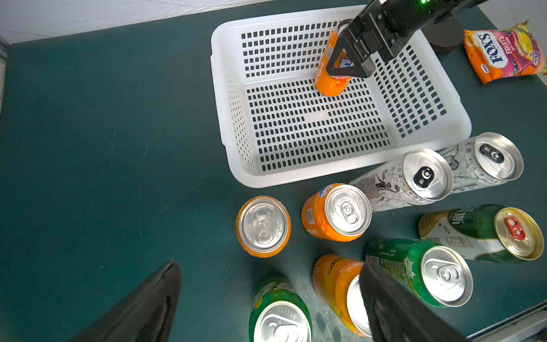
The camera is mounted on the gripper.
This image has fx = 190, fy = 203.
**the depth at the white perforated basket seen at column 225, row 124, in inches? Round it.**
10 inches.

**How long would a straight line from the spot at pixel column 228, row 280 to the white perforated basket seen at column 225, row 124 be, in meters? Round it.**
0.22 meters.

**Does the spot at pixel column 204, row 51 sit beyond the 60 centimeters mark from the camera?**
No.

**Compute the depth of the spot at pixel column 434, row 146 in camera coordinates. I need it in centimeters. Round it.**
25 centimeters.

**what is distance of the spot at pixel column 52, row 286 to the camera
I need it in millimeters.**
280 millimeters.

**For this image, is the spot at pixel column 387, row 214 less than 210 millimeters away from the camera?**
No.

